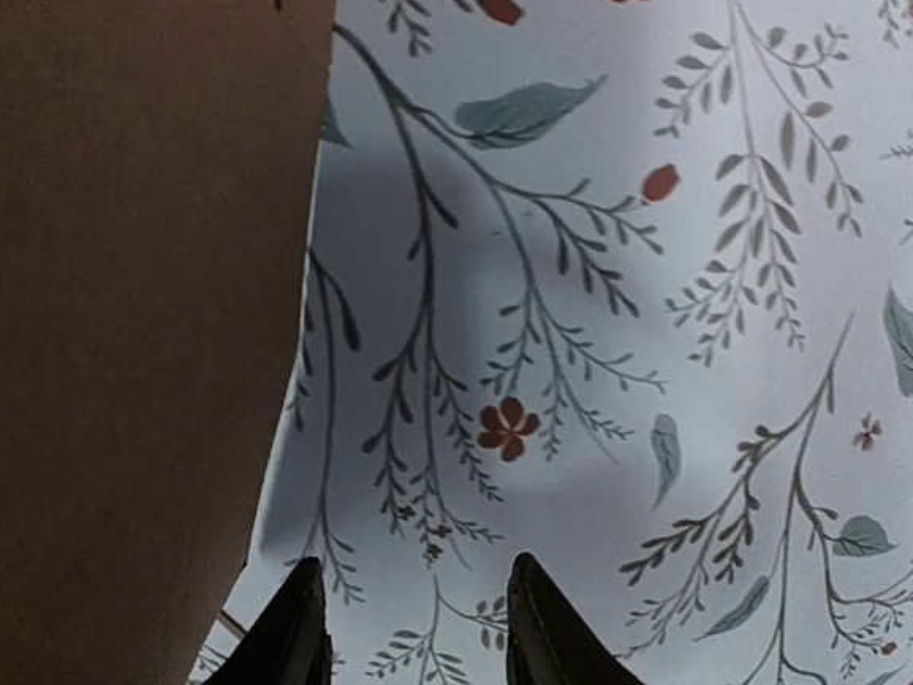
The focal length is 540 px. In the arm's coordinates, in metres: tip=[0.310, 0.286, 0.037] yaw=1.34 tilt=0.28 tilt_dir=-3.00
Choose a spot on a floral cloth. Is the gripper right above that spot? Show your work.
Floral cloth: at (608, 340)
Spot straight below the gripper: (427, 505)
Error right in the picture ≈ 0.040 m
Error up in the picture ≈ 0.040 m
Picture right, in the arm's axes = (cos(yaw), sin(yaw)) = (cos(1.34), sin(1.34)) = (0.229, 0.973)
Picture up, in the arm's axes = (-sin(yaw), cos(yaw)) = (-0.973, 0.229)
Move = error right × picture right + error up × picture up = 0.040 × (0.229, 0.973) + 0.040 × (-0.973, 0.229) = (-0.030, 0.048) m
Target = tip + move = (0.310, 0.286) + (-0.030, 0.048) = (0.280, 0.334) m
Distance to move = √((-0.030)² + 0.048²) = 0.057 m
Lined up (within 0.02 m)? 0.057 ≥ 0.02, so no
